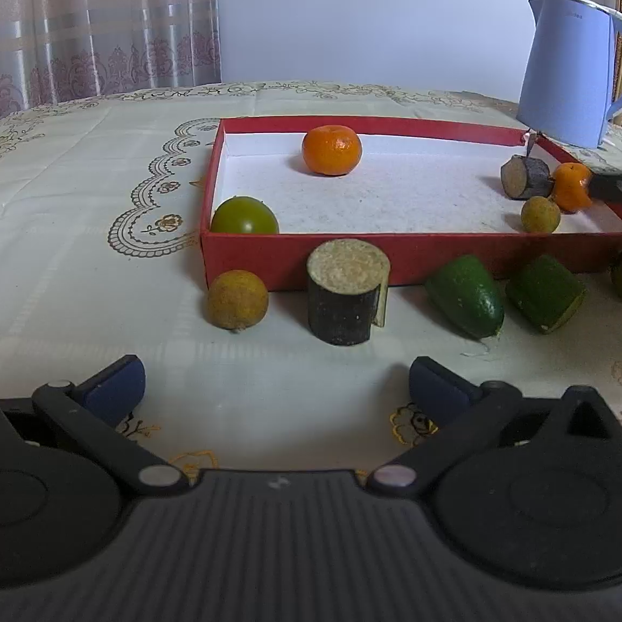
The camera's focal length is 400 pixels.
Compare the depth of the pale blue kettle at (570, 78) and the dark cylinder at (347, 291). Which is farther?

the pale blue kettle

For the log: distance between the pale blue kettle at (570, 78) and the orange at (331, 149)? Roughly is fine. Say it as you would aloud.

forty-five centimetres

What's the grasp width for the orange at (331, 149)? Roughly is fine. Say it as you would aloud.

five centimetres

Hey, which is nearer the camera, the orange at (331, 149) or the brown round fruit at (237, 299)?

the brown round fruit

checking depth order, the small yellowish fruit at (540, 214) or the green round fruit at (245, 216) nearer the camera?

the green round fruit

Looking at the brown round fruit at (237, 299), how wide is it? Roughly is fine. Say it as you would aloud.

three centimetres

